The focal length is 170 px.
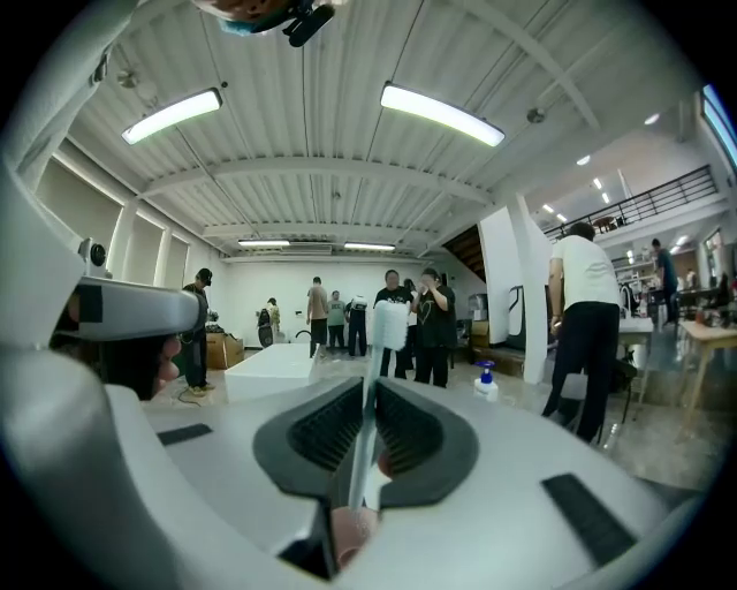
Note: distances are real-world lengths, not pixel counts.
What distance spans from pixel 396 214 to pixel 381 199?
20.14 inches

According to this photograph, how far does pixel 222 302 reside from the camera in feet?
11.836

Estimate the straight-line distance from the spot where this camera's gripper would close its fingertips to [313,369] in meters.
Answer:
1.639

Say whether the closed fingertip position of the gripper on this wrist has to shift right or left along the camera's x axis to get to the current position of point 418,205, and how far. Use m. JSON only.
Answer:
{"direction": "right", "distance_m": 0.811}

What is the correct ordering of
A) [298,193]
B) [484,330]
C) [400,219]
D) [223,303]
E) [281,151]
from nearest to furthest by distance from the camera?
[281,151] < [298,193] < [484,330] < [400,219] < [223,303]

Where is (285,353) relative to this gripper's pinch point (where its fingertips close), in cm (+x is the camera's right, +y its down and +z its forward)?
(-97.6, 64.7, 173.4)

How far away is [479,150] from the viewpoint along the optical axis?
1.444 m

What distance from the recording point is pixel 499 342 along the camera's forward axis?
2.414 m

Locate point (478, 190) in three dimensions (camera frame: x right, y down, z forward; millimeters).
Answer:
(1573, -1482, 2080)

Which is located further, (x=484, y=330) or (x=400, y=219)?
(x=400, y=219)

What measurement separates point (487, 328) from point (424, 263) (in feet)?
8.003

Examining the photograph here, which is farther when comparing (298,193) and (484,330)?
(484,330)

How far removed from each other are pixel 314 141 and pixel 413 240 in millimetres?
2748

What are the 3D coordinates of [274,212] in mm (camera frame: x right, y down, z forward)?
(-1644, -1381, 2632)

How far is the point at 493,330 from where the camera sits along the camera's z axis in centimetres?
244.7

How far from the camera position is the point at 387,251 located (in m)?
4.263

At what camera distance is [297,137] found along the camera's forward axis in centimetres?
133.2

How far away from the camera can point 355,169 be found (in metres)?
1.718

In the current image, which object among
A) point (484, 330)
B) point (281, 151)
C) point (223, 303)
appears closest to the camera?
point (281, 151)

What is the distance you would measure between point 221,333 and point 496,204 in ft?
15.849

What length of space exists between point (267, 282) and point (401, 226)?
3.356 meters

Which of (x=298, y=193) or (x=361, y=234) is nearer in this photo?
(x=298, y=193)

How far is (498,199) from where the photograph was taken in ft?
6.650

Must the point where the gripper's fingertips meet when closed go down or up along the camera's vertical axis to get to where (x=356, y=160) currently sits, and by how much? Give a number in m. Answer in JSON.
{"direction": "up", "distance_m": 1.567}

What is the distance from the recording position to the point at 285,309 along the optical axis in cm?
393.9

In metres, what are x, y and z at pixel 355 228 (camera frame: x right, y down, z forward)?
(-0.288, -1.246, 3.269)

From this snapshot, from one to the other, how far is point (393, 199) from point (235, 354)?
389.9cm
